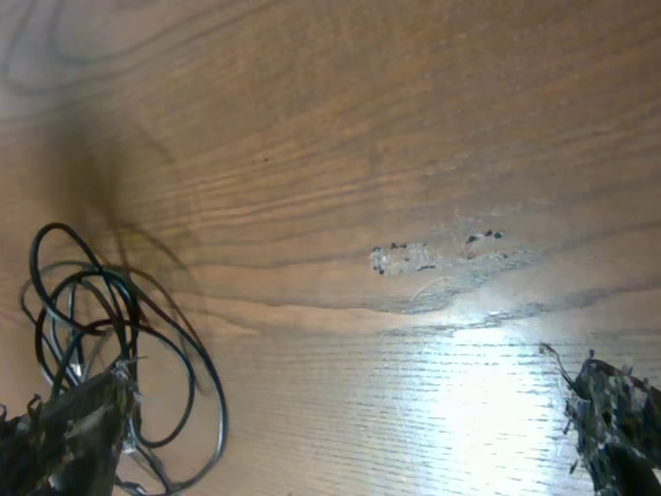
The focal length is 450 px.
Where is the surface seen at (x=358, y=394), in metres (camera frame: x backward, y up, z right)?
(-0.277, -0.091, 0.018)

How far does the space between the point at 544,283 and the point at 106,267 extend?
35.1 cm

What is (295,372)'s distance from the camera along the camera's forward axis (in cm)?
30.2

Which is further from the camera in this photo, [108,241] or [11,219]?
[11,219]

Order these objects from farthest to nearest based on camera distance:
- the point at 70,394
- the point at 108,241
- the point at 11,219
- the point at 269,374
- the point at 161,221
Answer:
1. the point at 11,219
2. the point at 108,241
3. the point at 161,221
4. the point at 269,374
5. the point at 70,394

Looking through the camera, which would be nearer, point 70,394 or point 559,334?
point 70,394

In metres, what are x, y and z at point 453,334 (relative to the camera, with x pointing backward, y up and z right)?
(-0.233, -0.045, 0.065)

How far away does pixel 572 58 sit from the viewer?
0.18 m

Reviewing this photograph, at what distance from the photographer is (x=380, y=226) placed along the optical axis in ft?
0.79

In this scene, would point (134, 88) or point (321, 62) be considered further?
point (134, 88)

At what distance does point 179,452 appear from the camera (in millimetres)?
402

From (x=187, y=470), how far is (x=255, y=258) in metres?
0.23

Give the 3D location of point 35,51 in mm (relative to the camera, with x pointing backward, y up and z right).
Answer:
(-376, 165, -249)

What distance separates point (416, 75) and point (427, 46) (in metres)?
0.01

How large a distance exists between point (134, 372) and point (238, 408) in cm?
12.8

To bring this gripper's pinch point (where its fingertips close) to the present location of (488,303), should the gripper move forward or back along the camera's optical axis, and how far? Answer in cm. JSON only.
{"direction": "forward", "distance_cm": 12.5}

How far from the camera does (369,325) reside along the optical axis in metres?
0.26

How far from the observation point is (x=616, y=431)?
0.08 m

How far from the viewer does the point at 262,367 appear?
318 millimetres

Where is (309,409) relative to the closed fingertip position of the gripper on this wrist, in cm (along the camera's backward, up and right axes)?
(-20.8, -7.5, -1.5)

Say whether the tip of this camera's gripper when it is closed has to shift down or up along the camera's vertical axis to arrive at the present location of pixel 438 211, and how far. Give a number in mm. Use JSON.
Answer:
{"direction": "up", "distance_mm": 53}

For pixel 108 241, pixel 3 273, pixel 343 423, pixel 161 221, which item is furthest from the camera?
pixel 3 273

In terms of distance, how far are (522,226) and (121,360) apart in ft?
1.19

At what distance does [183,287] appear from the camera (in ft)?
1.13

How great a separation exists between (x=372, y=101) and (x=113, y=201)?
0.802 ft

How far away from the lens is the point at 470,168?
0.21m

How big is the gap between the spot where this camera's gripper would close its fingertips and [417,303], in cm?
15.2
